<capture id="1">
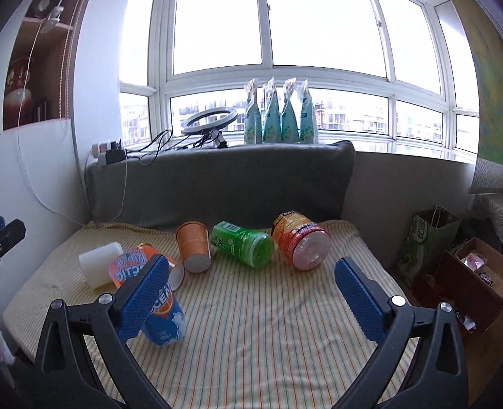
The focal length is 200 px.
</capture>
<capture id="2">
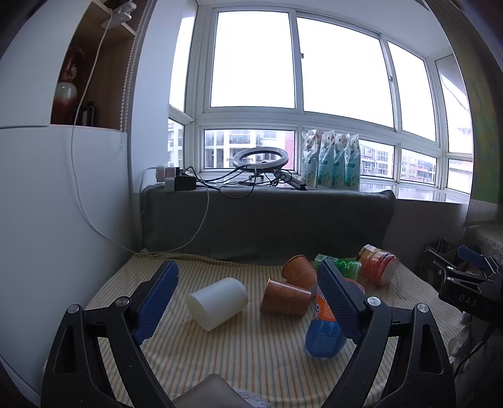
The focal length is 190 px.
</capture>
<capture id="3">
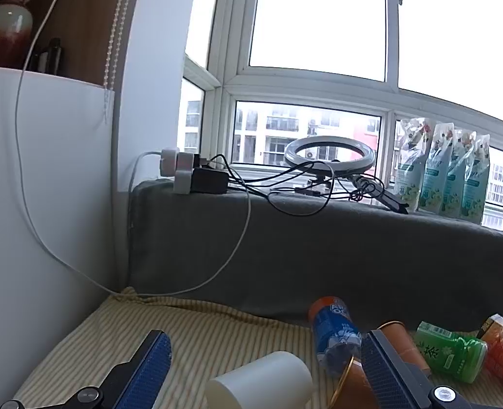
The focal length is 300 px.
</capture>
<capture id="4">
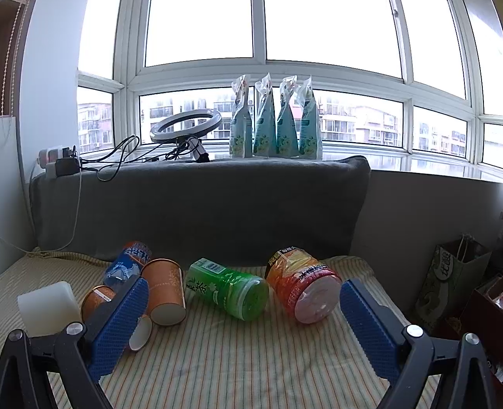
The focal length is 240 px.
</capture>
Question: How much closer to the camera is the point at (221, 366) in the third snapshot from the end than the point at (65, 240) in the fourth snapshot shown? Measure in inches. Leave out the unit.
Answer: 10.2

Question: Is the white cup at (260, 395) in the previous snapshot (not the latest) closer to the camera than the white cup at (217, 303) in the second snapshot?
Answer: yep

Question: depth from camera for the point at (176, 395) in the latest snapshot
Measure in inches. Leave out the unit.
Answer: 7.4

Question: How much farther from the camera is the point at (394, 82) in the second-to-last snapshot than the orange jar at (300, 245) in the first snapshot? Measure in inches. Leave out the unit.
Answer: 32.3

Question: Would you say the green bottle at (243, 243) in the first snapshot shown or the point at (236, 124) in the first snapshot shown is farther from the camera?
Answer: point at (236, 124) in the first snapshot shown

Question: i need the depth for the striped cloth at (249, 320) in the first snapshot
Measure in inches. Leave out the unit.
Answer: 9.9

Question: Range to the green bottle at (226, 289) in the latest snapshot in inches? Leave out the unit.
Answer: 12.2

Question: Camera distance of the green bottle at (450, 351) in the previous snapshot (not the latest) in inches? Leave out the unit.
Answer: 12.2

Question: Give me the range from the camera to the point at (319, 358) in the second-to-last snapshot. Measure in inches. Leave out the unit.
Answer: 13.4

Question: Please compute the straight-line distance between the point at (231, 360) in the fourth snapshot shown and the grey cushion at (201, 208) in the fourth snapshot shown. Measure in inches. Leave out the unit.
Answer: 11.9

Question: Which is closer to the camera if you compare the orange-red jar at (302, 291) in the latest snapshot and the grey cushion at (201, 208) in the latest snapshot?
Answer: orange-red jar

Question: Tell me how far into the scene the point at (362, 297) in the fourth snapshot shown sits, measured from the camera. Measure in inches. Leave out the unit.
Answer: 3.4

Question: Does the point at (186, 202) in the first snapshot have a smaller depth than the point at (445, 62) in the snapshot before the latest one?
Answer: yep

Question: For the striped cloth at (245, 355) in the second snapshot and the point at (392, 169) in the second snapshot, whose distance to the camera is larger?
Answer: point at (392, 169) in the second snapshot

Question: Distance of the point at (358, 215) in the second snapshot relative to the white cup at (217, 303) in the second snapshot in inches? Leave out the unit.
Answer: 19.5

